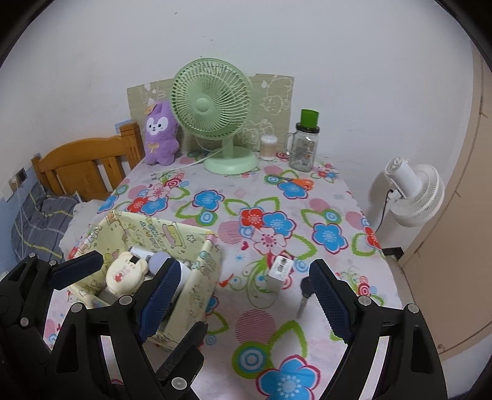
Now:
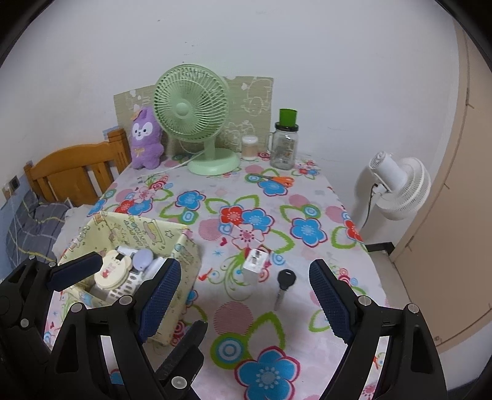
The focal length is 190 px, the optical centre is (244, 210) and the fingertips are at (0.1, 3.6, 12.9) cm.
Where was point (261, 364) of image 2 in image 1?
[283, 373]
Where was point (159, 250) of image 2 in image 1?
[178, 253]
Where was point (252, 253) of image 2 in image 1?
[277, 260]
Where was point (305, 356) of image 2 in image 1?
[325, 364]
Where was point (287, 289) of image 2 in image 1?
[309, 297]
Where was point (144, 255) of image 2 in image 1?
[161, 258]
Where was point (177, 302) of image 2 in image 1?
[199, 311]
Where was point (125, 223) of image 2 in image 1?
[142, 224]
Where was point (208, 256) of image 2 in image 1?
[228, 261]
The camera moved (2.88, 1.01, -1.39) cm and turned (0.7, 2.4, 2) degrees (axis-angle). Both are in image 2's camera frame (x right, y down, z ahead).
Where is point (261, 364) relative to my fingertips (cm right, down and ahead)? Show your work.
Match in image 1: (283, 373)
Lens distortion: too large to triangulate
Depth by eye ≈ 19.1 cm
Right of the camera ≈ 2.3 cm
Down from the camera ≈ 20.6 cm
Offset = (right, down, depth) − fingertips = (2.3, 20.6, 19.1) − (0.1, 3.6, 12.9) = (2.2, 17.0, 6.2) cm
Would closing now pinch that exact spot? no
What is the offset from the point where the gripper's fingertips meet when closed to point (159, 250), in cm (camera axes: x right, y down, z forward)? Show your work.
Match in image 1: (178, 253)
Lens distortion: too large to triangulate
Depth by eye ≈ 29.4 cm
Right of the camera ≈ -14.4 cm
Down from the camera ≈ 6.6 cm
Offset = (right, down, depth) − fingertips = (-14.4, 6.6, 29.4) − (0.1, 3.6, 12.9) = (-14.5, 3.0, 16.5) cm
Would closing now pinch that exact spot? no
